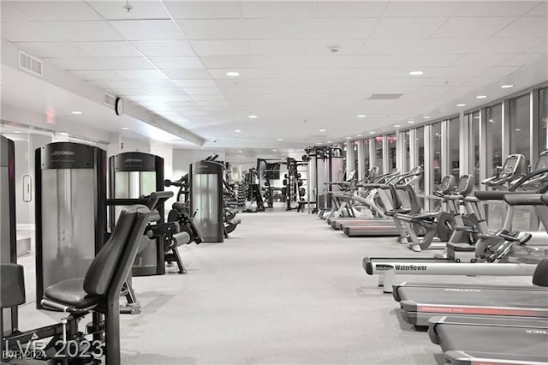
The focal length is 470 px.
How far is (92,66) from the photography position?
629 cm

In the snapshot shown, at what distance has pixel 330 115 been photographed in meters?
11.3

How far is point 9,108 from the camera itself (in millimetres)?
7777

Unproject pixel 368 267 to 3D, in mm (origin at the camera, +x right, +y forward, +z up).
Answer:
(923, 4613, -832)

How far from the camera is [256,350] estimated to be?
3230 mm

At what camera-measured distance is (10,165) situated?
3.05m

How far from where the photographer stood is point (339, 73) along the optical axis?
6.77 meters

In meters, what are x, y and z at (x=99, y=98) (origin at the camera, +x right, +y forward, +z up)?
(-2.88, 7.82, 1.40)

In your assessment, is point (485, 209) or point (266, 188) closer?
point (485, 209)

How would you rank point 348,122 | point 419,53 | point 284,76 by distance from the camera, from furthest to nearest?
point 348,122
point 284,76
point 419,53

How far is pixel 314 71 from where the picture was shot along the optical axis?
262 inches

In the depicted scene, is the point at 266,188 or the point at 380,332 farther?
the point at 266,188

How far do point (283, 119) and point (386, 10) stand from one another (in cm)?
771

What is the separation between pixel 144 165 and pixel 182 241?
1.04 metres

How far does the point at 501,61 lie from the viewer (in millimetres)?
6254

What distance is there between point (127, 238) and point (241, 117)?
9202mm

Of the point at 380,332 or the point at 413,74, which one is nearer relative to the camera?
the point at 380,332

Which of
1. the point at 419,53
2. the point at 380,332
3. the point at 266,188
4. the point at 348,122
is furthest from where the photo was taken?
the point at 266,188

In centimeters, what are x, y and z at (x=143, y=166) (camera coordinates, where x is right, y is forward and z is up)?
(-158, 572, 19)

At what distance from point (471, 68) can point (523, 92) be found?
2435 mm

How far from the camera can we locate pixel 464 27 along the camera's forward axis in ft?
15.9

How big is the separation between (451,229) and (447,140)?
5371mm

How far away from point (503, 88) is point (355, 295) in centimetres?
525
